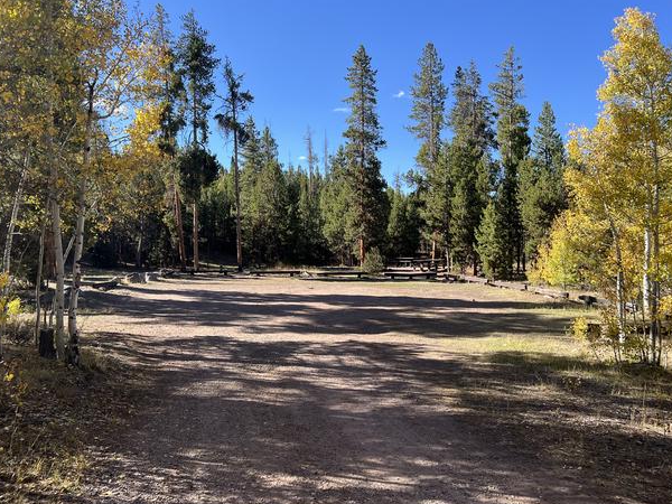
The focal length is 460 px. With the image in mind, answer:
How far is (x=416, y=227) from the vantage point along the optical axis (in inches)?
2359

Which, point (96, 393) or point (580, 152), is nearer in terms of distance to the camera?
point (96, 393)

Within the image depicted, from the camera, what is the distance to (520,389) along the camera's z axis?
382 inches

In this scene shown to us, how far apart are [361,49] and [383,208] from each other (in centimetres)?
1571

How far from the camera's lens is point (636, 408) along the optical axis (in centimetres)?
863

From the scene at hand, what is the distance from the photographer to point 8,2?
6409 mm

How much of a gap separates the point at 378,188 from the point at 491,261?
42.4ft

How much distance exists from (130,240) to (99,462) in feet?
155

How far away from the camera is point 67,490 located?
4.84 metres

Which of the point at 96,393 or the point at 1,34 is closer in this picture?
the point at 1,34

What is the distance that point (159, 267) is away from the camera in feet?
152

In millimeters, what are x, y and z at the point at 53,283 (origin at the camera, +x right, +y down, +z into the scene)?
(-15781, 1781, 25111)

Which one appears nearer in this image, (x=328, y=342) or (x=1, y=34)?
(x=1, y=34)

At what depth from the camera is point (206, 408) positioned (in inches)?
315

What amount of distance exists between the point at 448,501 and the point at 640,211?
10161 millimetres

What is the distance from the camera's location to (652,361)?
38.1 ft

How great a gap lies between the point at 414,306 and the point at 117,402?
17383 millimetres

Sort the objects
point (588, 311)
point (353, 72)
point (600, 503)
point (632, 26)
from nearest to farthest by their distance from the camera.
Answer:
point (600, 503)
point (632, 26)
point (588, 311)
point (353, 72)

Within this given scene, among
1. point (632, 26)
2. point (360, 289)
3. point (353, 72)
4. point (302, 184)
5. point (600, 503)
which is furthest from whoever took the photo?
point (302, 184)

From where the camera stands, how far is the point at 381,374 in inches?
422

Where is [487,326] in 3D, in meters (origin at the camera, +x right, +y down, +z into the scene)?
(5.88, 2.89, 17.90)

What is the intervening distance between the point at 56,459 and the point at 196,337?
8831mm

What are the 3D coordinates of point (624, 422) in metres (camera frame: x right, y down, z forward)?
(4.86, 2.88, 7.83)
